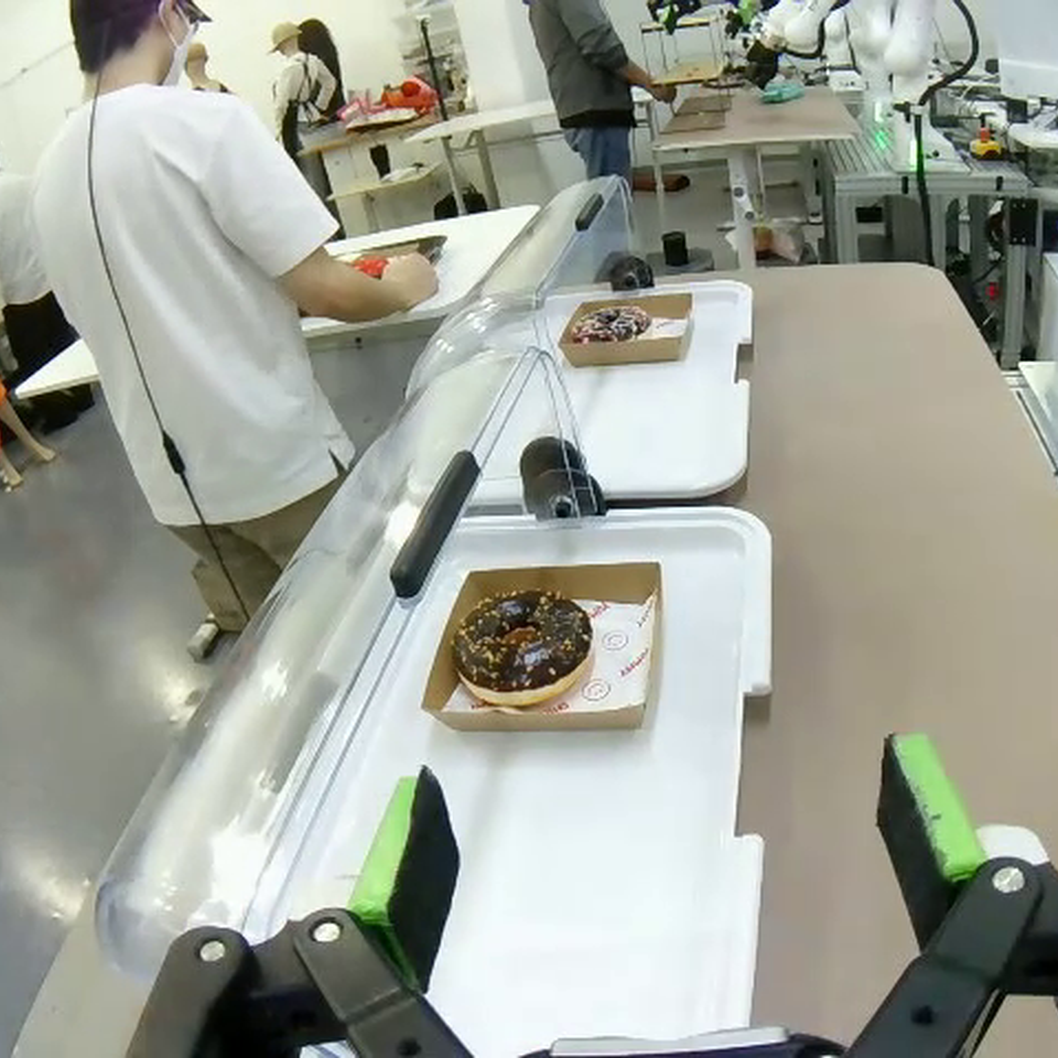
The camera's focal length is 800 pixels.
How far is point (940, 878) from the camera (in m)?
0.099
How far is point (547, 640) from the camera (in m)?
0.512
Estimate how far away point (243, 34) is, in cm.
361.7
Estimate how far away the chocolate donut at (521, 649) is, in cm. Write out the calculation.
Real size ≈ 8.9 cm
Edges: (452, 649), (589, 649)
Size in pixels = 589 − 452 = 137 px
Depth = focal length × real size ÷ size in pixels = 800 × 8.9 ÷ 137 = 52.0 cm
